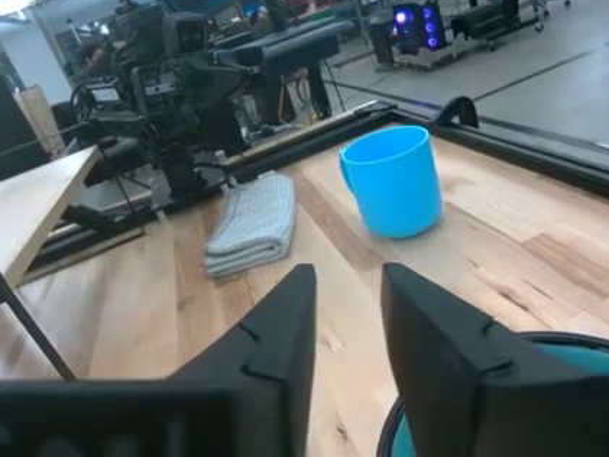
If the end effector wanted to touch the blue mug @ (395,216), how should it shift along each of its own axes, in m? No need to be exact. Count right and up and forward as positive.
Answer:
(0.08, -0.12, 0.32)
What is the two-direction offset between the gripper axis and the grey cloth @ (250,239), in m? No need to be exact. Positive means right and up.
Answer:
(-0.07, -0.16)
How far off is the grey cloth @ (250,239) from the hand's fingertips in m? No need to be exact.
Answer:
0.41
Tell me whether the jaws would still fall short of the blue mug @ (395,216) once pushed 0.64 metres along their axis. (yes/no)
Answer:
no
